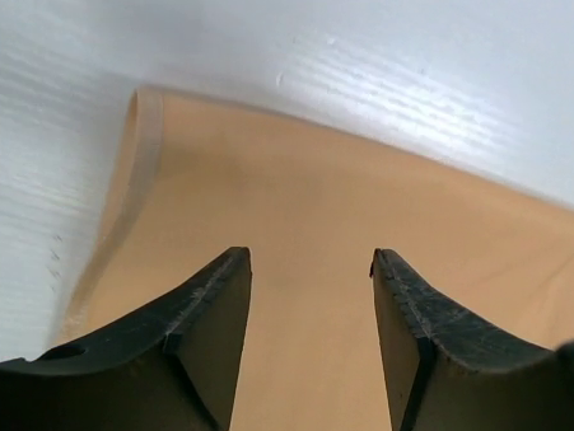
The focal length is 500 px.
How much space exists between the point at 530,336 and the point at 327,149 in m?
0.18

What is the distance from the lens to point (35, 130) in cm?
18.8

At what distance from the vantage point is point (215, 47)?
19.1 centimetres

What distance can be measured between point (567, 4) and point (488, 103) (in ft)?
0.19

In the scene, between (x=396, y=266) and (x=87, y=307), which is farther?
(x=87, y=307)

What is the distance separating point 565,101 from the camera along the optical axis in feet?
0.78

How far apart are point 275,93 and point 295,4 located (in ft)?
0.12

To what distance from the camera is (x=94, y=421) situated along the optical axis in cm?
5.7

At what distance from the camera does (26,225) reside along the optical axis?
200 millimetres

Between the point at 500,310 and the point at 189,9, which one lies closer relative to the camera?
the point at 189,9

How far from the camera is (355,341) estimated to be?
262 mm

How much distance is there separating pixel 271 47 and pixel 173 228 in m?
0.08

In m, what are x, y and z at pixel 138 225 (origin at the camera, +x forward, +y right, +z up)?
(0.210, -0.061, -0.004)

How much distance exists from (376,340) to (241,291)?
0.15 metres

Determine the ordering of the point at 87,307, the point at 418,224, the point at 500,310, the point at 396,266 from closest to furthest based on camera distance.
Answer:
the point at 396,266
the point at 87,307
the point at 418,224
the point at 500,310

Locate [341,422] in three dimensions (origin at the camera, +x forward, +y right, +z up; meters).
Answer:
(0.280, 0.031, -0.117)

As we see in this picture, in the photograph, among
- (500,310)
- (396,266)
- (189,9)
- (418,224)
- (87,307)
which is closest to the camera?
(396,266)

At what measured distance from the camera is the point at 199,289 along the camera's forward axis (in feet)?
0.36

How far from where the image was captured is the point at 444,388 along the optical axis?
0.06 meters

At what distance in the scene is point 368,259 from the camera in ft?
0.80

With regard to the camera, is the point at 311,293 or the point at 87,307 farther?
the point at 311,293

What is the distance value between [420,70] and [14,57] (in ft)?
0.51

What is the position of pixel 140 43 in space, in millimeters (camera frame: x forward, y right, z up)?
(185, -53, 63)
